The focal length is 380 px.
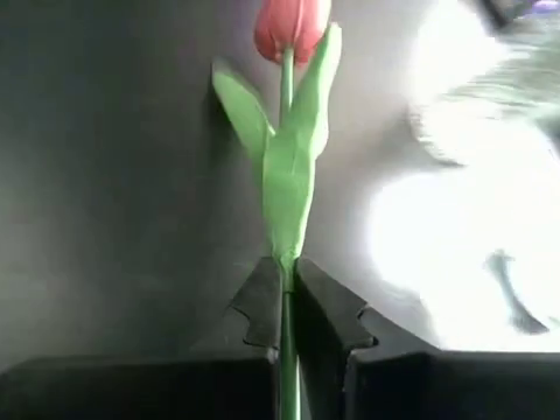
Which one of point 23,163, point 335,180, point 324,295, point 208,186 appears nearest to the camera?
point 324,295

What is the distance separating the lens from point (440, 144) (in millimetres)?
234

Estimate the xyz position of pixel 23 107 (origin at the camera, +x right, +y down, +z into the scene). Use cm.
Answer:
(-8.2, -3.3, 11.6)

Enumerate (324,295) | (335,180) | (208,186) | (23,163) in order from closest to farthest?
(324,295), (23,163), (208,186), (335,180)

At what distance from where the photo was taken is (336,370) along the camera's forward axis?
65 millimetres

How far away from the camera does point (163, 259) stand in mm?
123

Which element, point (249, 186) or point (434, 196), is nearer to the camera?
point (249, 186)

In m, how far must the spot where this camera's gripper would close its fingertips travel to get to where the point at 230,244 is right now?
0.037

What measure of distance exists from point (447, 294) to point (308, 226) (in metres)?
0.085

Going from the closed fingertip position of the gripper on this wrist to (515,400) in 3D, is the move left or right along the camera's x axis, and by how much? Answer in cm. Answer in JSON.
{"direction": "right", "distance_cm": 1.8}

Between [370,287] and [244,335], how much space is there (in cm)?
11.3

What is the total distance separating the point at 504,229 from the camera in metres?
0.239

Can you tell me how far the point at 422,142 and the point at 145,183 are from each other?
0.167 m

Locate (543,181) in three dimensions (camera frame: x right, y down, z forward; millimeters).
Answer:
(194, -21, 289)

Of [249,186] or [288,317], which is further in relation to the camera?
[249,186]

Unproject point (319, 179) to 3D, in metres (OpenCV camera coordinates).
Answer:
(0.017, -0.014, 0.172)

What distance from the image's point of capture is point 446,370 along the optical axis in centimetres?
3.6

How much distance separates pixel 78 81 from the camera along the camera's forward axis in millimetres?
128

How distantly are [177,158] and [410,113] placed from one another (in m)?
0.153

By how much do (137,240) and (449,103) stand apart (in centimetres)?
20.2

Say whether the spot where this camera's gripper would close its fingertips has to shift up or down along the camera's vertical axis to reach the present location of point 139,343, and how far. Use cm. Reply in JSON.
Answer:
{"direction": "down", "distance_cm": 2.2}

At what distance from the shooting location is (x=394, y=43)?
0.248 meters

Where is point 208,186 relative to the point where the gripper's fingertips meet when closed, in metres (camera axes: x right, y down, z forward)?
(-0.032, -0.027, 0.031)

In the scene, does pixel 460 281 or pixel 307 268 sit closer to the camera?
pixel 307 268

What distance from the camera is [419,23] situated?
0.904 ft

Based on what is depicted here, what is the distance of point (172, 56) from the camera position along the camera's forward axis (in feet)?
0.495

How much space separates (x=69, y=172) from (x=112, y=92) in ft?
0.117
